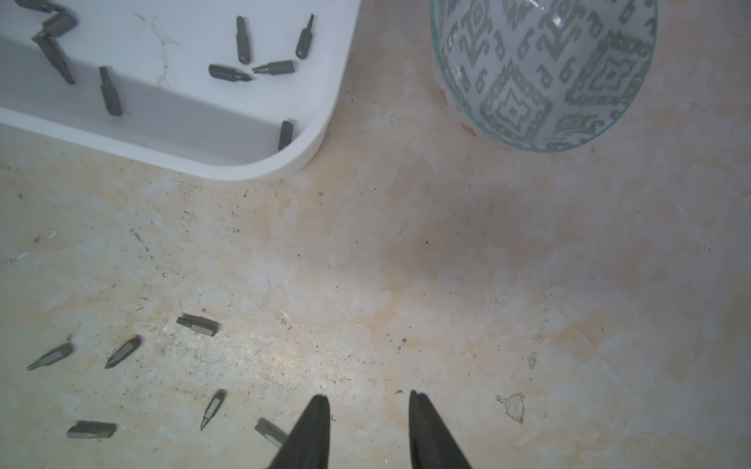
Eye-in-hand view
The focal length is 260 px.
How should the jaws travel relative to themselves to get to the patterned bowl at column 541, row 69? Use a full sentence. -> Go 0.105 m to the right, 0.107 m up and 0.140 m forward.
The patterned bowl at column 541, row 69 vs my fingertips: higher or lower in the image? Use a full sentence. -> In the image, the patterned bowl at column 541, row 69 appears higher than the fingertips.
